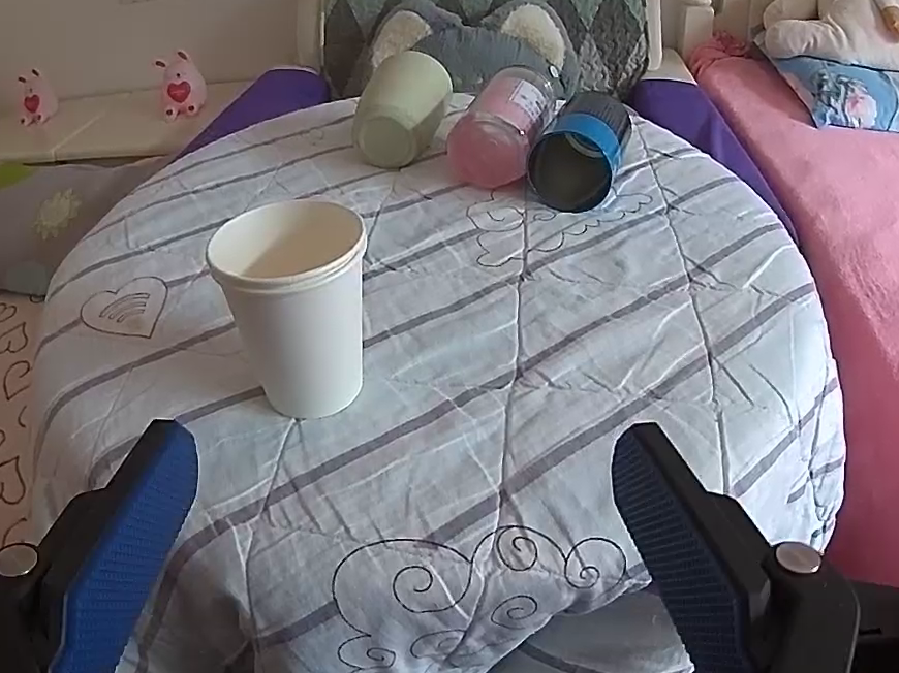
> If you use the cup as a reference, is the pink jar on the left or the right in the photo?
right
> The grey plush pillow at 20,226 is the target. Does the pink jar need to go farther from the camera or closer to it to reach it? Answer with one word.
farther
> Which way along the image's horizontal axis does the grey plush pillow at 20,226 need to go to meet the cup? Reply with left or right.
right
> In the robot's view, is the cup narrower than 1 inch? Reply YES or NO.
NO
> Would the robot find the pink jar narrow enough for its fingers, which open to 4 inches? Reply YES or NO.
YES
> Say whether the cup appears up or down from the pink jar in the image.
down
